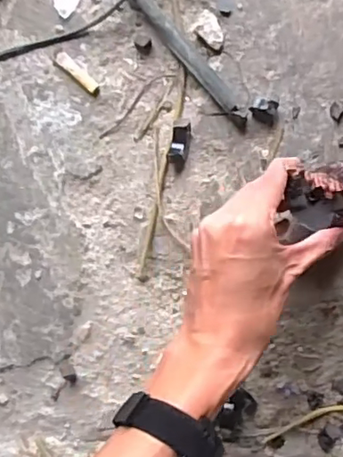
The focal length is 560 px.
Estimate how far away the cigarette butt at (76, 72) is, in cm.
46.4
